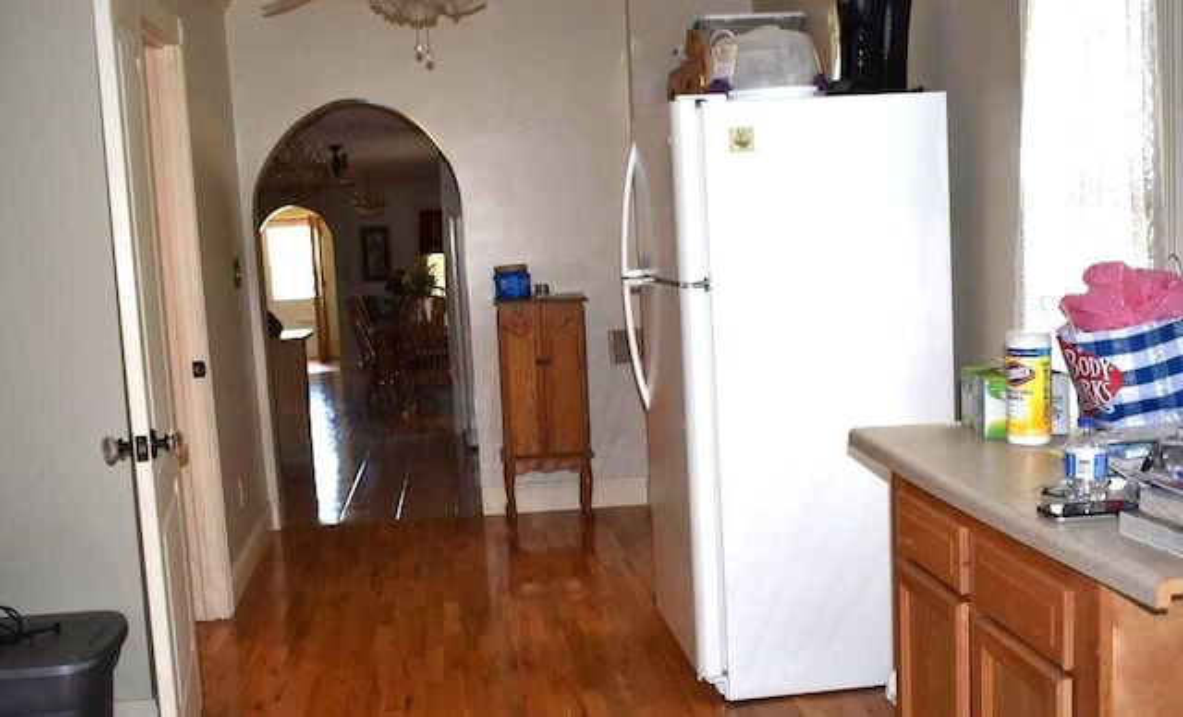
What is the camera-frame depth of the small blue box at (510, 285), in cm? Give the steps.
Edges: (493, 282), (531, 282)
True size across the line of sight: about 18.7 cm
Size in pixels = 531 - 493 = 38 px
Focal length: about 1160 px
Depth = focal length * true size / size in pixels = 1160 * 18.7 / 38 = 570.8 cm
